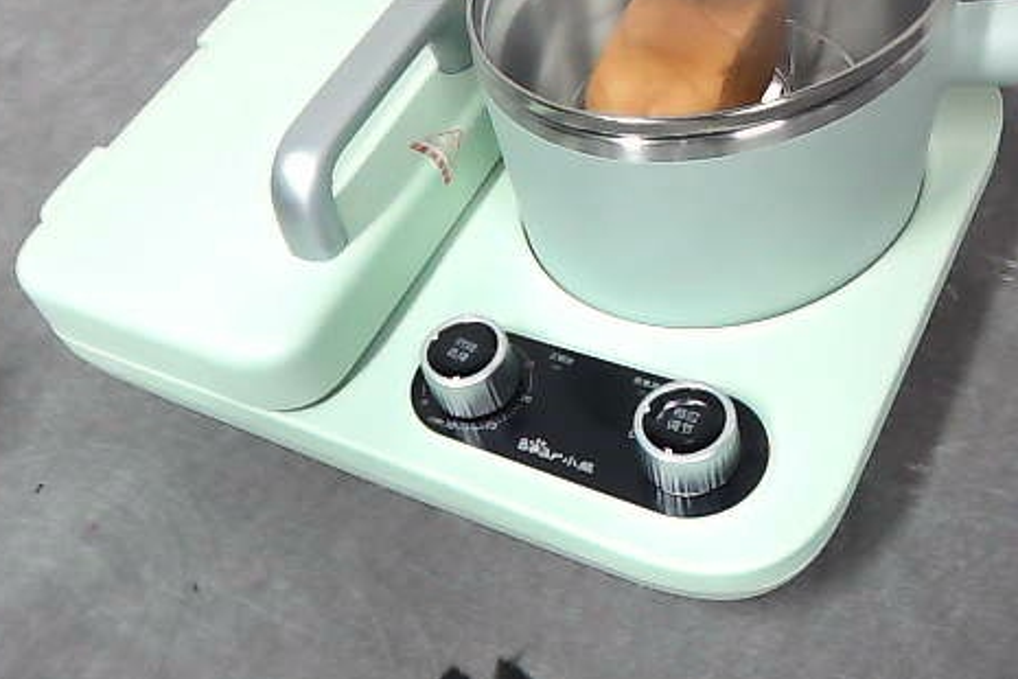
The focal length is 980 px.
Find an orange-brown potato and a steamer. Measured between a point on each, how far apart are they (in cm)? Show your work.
Orange-brown potato: pixel (686, 44), depth ≈ 31.2 cm
Steamer: pixel (721, 182), depth ≈ 30.0 cm
Offset across the image ≈ 4.7 cm
Depth offset = 31.2 - 30.0 = 1.2 cm
Distance = sqrt(offset across the image^2 + depth offset^2) = sqrt(4.7^2 + 1.2^2) = 4.9 cm
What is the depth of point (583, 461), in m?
0.339
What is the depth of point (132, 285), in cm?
39.7
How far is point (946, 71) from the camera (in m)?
0.318
